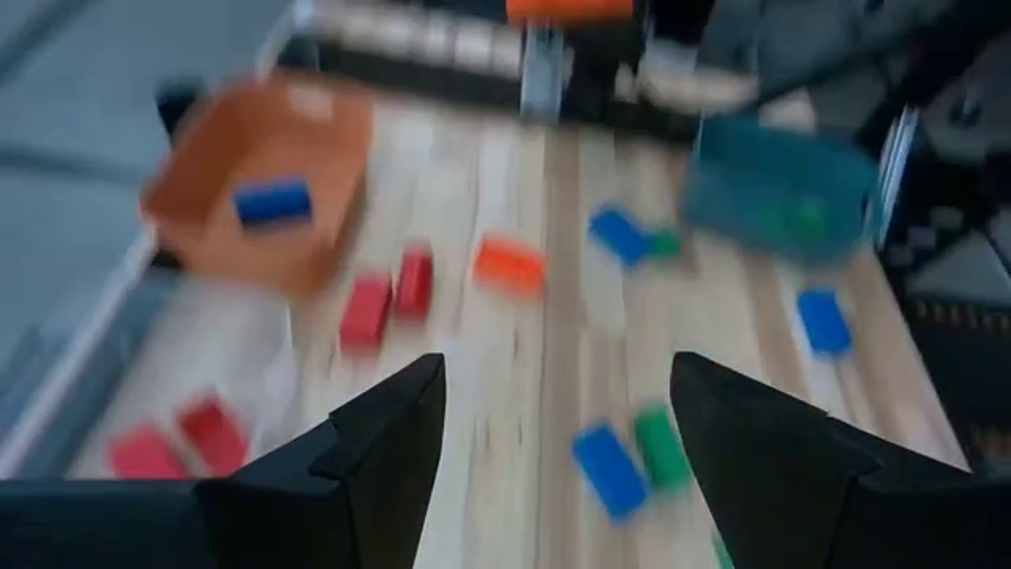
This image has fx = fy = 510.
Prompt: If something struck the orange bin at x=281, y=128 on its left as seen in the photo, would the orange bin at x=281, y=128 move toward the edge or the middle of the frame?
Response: the middle

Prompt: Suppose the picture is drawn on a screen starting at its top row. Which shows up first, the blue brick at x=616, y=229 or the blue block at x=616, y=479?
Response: the blue brick

